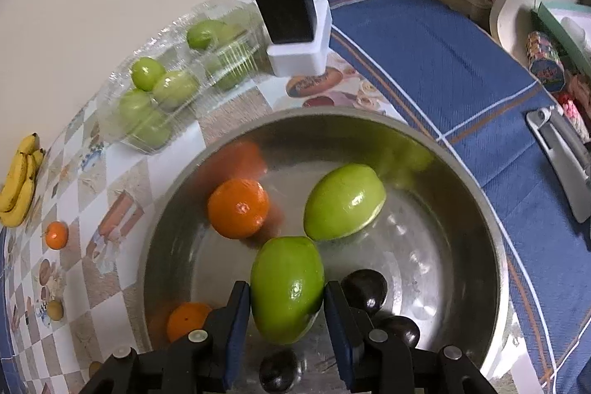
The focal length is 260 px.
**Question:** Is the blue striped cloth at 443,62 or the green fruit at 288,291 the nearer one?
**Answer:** The green fruit is the nearer one.

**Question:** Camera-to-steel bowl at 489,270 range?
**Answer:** The steel bowl at 489,270 sits about 10.6cm away.

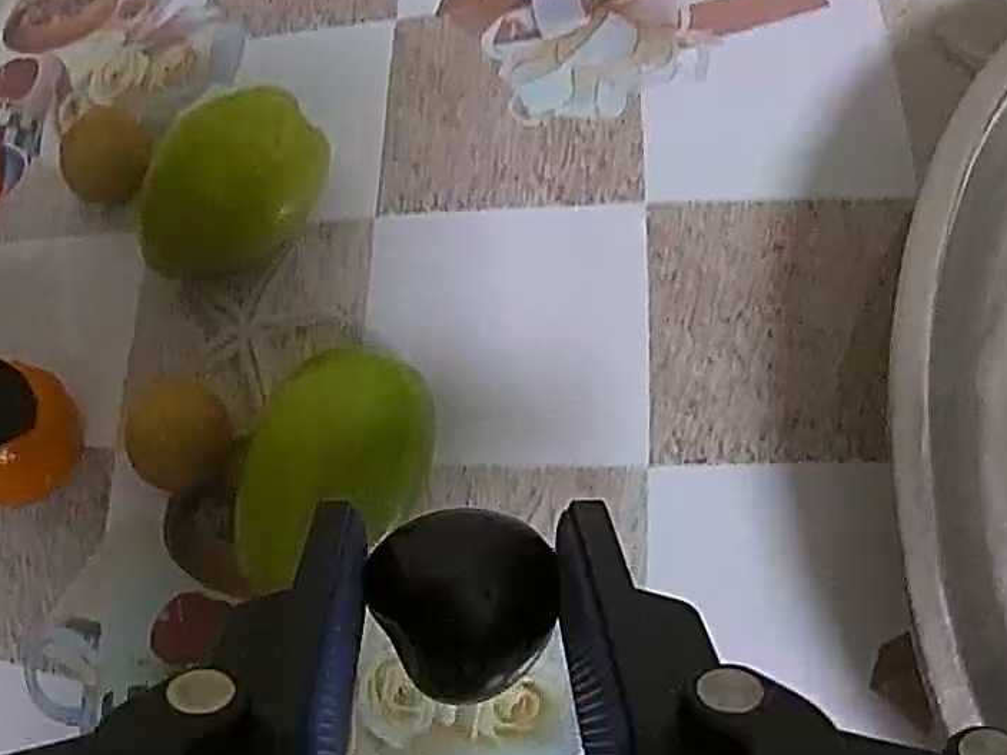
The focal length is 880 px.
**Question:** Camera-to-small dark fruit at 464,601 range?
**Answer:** The small dark fruit at 464,601 sits about 10.8cm away.

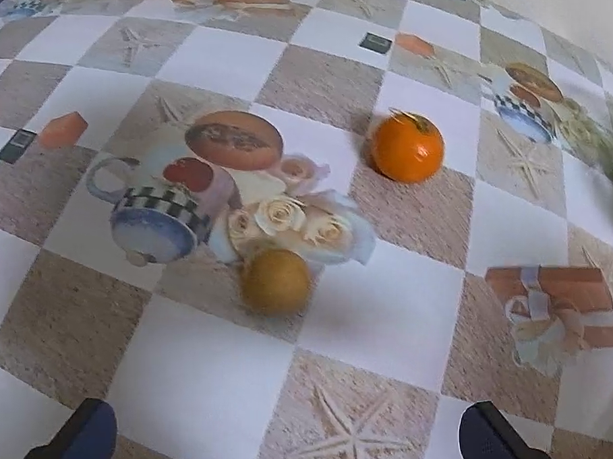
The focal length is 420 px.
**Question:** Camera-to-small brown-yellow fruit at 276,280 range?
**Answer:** The small brown-yellow fruit at 276,280 sits about 15.9cm away.

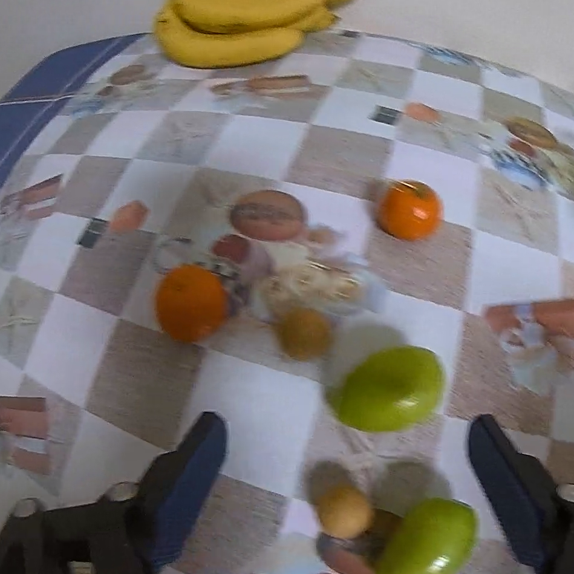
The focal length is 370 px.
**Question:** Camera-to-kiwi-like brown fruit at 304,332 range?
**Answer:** The kiwi-like brown fruit at 304,332 sits about 17.9cm away.

